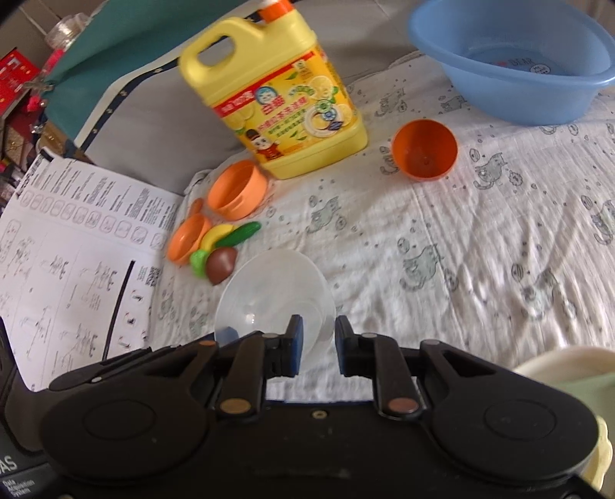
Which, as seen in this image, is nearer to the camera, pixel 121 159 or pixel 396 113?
pixel 396 113

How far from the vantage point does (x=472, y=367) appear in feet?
0.230

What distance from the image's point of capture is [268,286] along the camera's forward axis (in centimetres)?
18.0

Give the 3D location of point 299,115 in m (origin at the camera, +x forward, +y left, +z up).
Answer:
(0.298, 0.022, 0.157)

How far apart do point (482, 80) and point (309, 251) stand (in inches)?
10.08

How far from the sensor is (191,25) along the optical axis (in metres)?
0.337

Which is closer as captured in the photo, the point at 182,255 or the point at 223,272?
the point at 223,272

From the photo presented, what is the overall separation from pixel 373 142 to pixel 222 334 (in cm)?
29.0

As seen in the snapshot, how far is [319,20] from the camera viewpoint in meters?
0.331

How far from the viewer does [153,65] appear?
378 mm

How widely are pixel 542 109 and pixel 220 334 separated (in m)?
0.353

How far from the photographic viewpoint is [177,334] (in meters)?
0.363

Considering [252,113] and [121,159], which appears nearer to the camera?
[252,113]

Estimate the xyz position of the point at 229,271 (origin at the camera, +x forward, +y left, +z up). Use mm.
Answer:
(355, 114, -24)

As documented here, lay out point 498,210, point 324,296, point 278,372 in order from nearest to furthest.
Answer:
1. point 278,372
2. point 324,296
3. point 498,210

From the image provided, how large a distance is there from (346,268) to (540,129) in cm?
26.9

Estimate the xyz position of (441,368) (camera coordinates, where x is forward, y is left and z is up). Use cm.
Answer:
(7.1, -3.5, -3.2)

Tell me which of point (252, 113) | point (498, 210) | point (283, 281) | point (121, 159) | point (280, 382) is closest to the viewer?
point (283, 281)

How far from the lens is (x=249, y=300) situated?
18.4cm

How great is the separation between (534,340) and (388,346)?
0.157 m

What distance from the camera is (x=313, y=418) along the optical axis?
0.054 meters

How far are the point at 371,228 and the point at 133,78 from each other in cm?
50.7

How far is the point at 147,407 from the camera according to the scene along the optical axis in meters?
0.049
